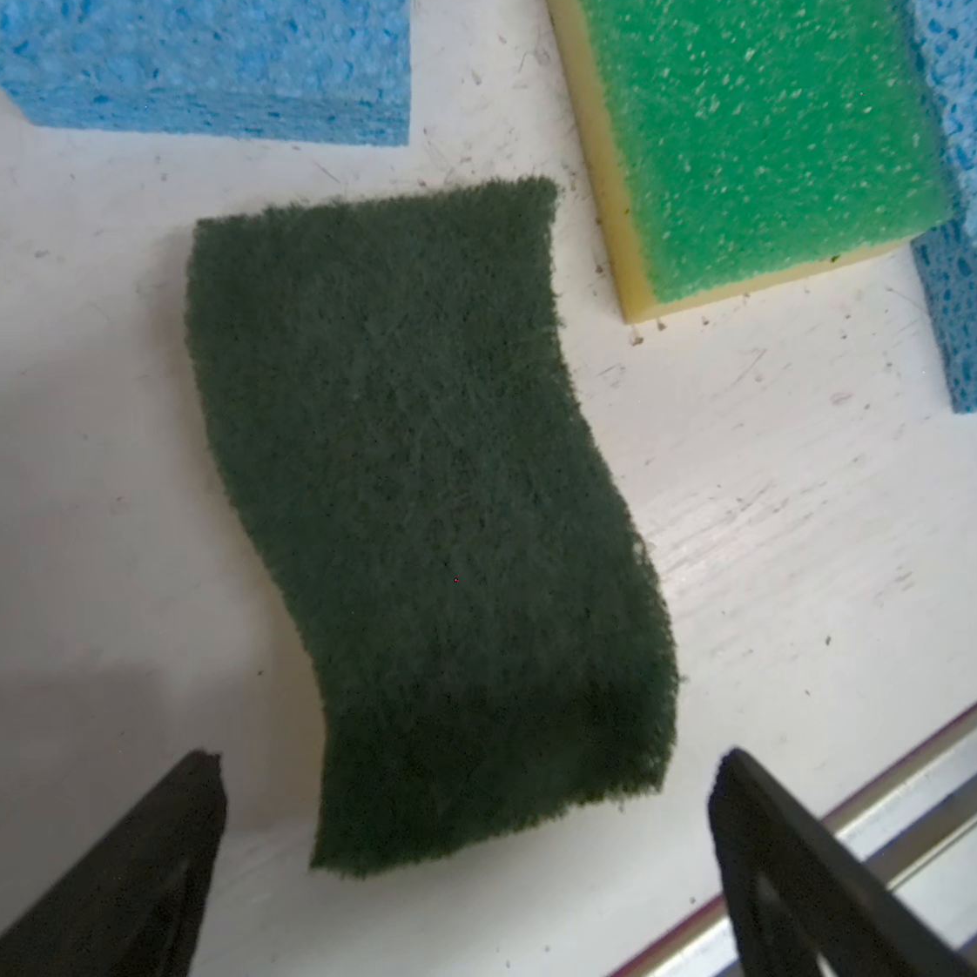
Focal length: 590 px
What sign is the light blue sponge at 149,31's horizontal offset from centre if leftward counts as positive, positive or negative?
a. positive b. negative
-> a
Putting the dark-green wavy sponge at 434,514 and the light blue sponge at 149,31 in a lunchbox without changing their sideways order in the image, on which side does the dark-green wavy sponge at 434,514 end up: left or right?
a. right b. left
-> a
